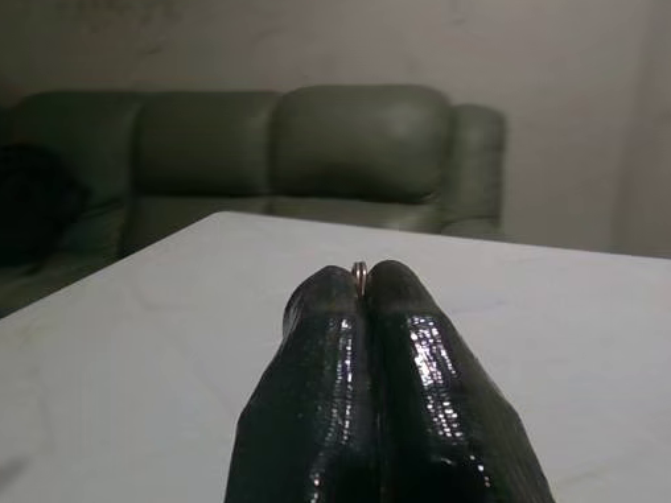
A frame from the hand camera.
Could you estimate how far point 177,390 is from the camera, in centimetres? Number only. 38.5
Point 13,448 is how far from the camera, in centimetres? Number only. 31.8
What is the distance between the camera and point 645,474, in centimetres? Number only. 32.0
